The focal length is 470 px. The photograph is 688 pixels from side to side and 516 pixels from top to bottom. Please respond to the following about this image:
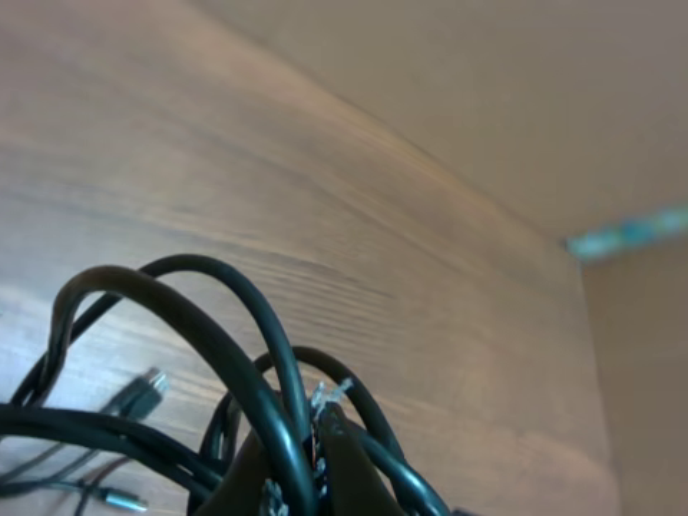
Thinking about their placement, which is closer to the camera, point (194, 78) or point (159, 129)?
point (159, 129)

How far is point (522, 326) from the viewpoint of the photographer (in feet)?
2.41

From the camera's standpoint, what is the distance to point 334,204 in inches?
21.87

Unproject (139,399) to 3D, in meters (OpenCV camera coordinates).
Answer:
(-0.158, 0.109, 0.349)

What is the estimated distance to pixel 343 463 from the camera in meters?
0.07

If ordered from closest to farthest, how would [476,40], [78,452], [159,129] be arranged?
[78,452] → [159,129] → [476,40]

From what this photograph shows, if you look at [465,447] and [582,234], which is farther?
[582,234]

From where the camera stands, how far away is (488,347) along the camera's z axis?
658 millimetres

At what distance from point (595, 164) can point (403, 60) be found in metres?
0.35

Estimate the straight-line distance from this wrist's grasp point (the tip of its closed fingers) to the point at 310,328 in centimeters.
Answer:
38.2

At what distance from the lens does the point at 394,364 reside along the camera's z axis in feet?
1.75

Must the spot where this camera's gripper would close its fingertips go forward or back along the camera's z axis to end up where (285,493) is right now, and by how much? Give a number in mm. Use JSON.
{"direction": "back", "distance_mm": 30}

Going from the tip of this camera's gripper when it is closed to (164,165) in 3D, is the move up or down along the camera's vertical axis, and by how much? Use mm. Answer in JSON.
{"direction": "up", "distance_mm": 121}

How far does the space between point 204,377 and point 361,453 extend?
346 mm

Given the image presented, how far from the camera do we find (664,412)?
2.463 ft

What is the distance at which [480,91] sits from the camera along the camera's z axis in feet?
2.00

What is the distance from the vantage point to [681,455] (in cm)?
71.4

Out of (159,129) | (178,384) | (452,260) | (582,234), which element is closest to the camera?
(178,384)

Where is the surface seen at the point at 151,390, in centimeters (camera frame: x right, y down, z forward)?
(-15.2, 10.4, 35.6)

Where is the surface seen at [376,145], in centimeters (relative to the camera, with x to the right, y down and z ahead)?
(4.3, -15.4, 64.4)

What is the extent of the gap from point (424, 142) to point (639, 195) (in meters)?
0.37

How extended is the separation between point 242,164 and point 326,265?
141 millimetres

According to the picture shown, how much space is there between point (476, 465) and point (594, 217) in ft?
1.66

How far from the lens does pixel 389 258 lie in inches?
23.10

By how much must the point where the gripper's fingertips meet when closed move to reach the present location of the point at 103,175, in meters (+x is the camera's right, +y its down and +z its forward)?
(-0.199, -0.105, 0.292)

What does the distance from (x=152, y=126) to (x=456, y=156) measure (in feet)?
1.51
